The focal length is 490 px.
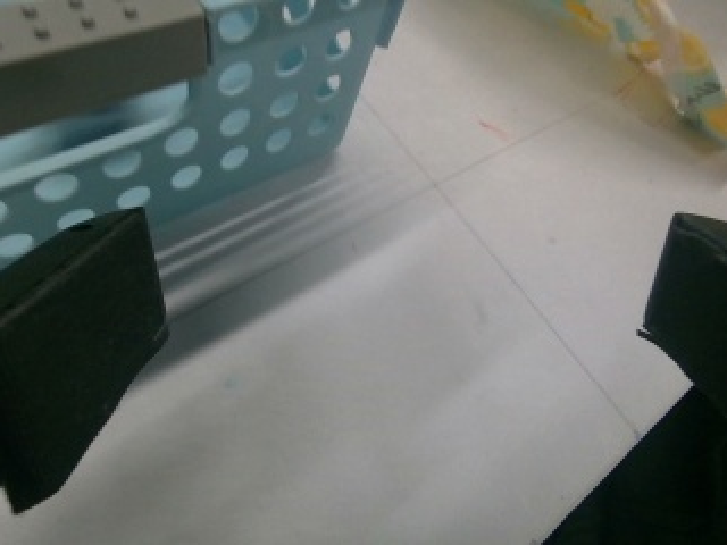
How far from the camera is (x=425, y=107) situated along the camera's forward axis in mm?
202

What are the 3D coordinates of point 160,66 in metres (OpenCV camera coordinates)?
(-0.035, -0.035, 0.084)

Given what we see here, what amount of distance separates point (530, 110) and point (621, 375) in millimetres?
117

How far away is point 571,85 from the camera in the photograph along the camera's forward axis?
22.6 centimetres

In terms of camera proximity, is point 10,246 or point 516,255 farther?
point 516,255

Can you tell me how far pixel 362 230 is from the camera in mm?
169

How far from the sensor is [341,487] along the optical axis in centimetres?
13.2

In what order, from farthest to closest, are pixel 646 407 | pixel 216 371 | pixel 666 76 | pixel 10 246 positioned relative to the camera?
pixel 666 76, pixel 646 407, pixel 216 371, pixel 10 246

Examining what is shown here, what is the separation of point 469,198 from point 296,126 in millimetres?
71

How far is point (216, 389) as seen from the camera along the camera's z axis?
0.137 meters

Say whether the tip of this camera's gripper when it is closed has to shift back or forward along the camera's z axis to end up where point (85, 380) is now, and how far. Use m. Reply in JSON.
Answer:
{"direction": "back", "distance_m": 0.039}

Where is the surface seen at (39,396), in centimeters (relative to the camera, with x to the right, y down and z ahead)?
(-4.0, 1.5, 6.1)

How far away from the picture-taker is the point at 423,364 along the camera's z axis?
5.97 inches

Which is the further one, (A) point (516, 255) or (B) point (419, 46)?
(B) point (419, 46)

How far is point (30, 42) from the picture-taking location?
0.071 meters

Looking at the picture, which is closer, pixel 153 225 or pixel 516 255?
pixel 153 225

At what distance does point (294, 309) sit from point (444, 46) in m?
0.144

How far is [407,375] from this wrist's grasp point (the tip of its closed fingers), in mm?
55

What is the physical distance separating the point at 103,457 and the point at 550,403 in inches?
5.04

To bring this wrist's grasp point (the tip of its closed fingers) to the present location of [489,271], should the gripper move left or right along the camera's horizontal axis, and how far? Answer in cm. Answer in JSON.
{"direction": "right", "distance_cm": 3.8}

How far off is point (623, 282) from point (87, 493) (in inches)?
7.16

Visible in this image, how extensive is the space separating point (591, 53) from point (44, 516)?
0.279m

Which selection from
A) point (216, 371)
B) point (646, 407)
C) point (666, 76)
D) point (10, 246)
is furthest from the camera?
point (666, 76)

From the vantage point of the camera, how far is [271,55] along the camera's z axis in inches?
4.47

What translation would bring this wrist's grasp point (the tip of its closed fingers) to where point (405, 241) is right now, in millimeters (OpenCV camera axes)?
(8, -6, 63)

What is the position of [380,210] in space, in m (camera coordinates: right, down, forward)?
(0.006, -0.022, 0.174)

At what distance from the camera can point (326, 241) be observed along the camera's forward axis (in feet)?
0.539
